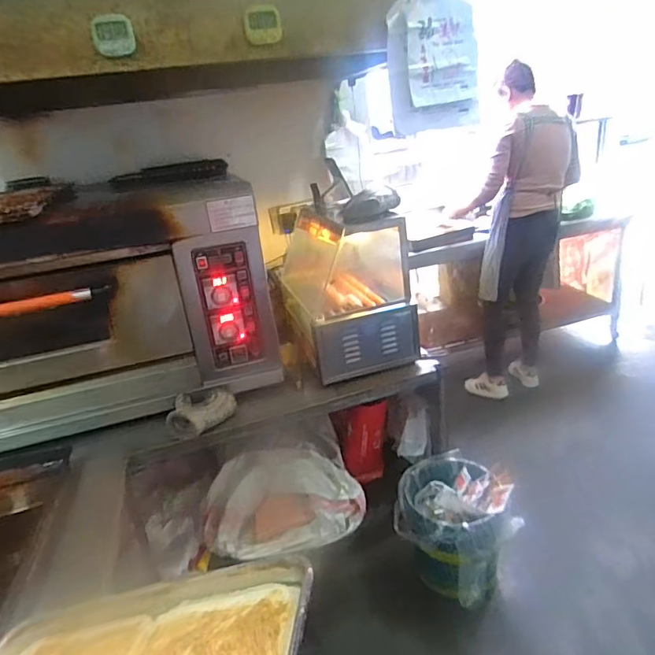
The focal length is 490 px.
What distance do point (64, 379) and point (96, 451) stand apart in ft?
1.06

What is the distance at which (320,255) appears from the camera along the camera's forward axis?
1.54m

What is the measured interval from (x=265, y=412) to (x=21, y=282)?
0.77 metres

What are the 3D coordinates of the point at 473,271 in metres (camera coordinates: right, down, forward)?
(0.809, -0.312, 2.721)

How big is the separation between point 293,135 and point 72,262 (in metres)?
1.21

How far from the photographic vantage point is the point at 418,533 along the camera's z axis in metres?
1.51

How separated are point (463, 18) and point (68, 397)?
59.54 inches

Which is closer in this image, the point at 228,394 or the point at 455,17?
the point at 455,17

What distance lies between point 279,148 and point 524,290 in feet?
4.80

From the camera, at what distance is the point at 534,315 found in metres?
2.66

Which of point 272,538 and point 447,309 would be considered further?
point 447,309

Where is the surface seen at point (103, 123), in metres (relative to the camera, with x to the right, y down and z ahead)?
(-0.916, -0.835, 2.008)

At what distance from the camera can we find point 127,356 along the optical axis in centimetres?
144.6

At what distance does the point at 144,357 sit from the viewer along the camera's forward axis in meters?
1.47

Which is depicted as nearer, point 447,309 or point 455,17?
point 455,17

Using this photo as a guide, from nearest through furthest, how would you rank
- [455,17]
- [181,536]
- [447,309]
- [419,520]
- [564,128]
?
[455,17], [419,520], [181,536], [564,128], [447,309]

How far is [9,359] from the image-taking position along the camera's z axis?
1.38 meters

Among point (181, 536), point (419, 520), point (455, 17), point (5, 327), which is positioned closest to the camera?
point (455, 17)

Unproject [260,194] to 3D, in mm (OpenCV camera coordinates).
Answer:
(-309, -616, 2279)

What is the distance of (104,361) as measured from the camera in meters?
1.44

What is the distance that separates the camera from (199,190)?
55.85 inches

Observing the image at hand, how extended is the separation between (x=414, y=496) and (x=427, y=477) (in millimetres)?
90

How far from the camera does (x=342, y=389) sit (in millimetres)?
1611
